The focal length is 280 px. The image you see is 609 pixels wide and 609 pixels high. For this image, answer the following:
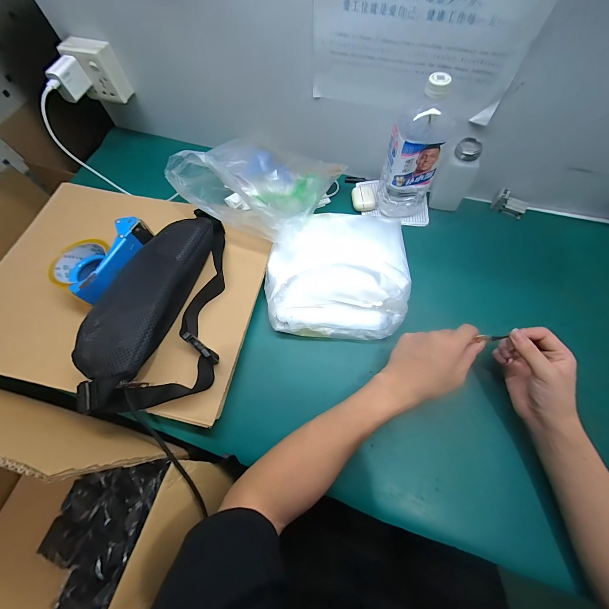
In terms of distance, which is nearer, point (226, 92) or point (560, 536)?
point (560, 536)

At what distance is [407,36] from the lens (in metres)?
0.391

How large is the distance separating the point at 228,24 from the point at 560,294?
742mm

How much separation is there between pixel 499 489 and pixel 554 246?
45.1 centimetres

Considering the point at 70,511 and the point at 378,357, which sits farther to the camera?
the point at 70,511

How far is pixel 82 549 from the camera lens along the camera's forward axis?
49.0 centimetres

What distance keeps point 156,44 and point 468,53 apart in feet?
1.784

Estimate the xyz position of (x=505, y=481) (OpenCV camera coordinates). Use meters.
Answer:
(0.264, 0.233, 0.368)

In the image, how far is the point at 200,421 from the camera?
14.96 inches

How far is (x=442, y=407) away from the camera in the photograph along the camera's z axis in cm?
40.8

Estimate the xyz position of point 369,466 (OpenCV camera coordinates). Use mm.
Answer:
(88, 220, 381)

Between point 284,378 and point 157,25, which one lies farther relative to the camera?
point 157,25

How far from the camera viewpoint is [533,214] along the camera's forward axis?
0.536 metres

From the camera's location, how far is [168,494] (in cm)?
36.9

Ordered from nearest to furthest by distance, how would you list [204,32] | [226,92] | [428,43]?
[428,43] < [204,32] < [226,92]

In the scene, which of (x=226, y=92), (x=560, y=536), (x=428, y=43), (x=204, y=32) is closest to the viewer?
(x=560, y=536)

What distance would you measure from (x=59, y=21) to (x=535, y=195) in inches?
37.47

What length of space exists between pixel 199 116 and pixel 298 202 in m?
0.328

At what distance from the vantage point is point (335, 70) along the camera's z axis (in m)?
0.453

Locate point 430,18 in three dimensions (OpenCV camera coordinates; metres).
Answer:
(0.166, -0.376, 0.368)

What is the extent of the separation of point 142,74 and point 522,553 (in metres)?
1.007

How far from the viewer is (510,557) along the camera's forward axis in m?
0.342

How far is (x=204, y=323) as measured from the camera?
1.472ft
